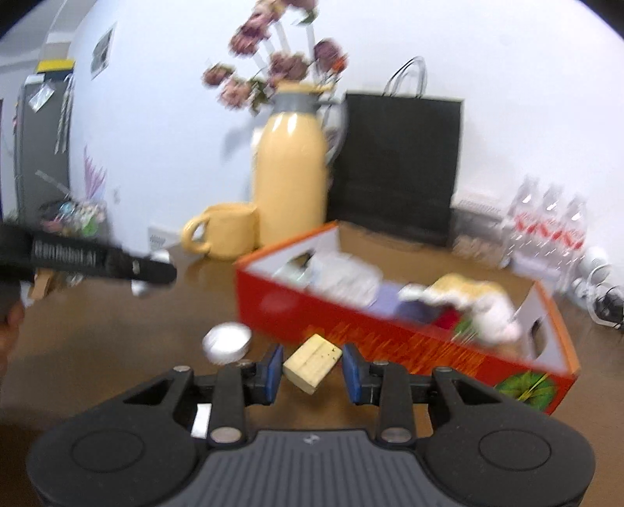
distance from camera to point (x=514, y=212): 478 millimetres
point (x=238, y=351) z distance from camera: 250 millimetres
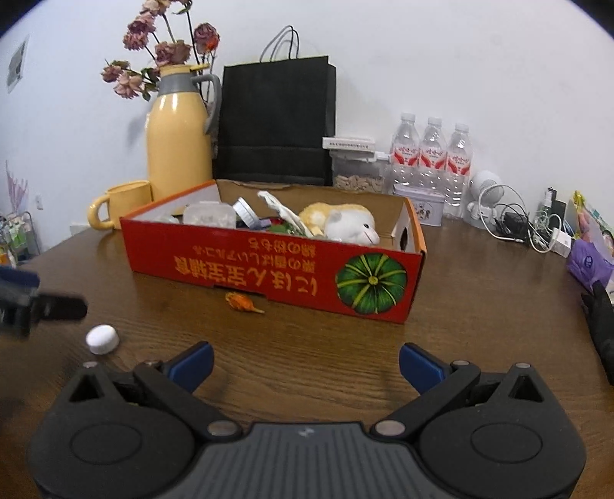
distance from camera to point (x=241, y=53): 563 millimetres
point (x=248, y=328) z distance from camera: 236 millimetres
